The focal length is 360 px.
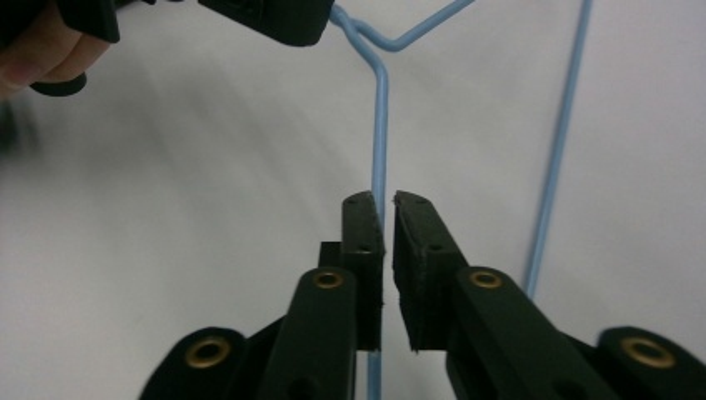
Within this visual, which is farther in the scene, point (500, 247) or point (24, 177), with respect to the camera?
point (24, 177)

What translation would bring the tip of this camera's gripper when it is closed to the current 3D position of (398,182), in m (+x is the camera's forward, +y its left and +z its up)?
(0.065, -0.014, 0.015)

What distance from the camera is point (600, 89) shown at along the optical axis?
18.7 centimetres

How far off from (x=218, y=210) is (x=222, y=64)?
0.11m

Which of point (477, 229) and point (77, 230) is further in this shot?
point (77, 230)

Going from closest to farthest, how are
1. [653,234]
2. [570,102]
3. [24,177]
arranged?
[653,234] < [570,102] < [24,177]

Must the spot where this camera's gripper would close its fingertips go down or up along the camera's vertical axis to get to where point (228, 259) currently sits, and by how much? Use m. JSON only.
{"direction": "down", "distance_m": 0.022}

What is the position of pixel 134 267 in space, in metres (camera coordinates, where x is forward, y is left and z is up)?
(0.176, 0.107, -0.033)

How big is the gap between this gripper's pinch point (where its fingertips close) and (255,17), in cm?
7.7

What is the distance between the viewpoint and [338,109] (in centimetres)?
20.3

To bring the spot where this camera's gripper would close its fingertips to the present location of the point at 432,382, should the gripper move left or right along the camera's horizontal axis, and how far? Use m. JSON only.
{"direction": "right", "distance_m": 0.022}

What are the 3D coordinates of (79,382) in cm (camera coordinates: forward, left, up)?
(15.5, 11.8, -7.9)

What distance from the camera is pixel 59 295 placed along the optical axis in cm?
17.4

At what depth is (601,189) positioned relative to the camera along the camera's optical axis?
0.535 feet

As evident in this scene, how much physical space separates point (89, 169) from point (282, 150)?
0.379 ft

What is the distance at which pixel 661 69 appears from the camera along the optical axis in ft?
0.61

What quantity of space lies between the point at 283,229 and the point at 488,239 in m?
0.09

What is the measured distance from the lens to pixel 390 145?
0.19m

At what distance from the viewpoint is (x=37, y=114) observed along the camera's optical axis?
0.23 meters

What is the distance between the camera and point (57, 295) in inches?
6.87

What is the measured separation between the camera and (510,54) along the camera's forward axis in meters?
0.20

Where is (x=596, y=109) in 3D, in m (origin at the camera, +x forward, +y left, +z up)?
(0.182, -0.124, 0.046)

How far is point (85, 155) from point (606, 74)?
0.30m

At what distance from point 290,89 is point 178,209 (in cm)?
9.3

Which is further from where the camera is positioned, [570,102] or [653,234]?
[570,102]

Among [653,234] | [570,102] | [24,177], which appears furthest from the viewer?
[24,177]

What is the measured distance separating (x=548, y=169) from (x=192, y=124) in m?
0.19
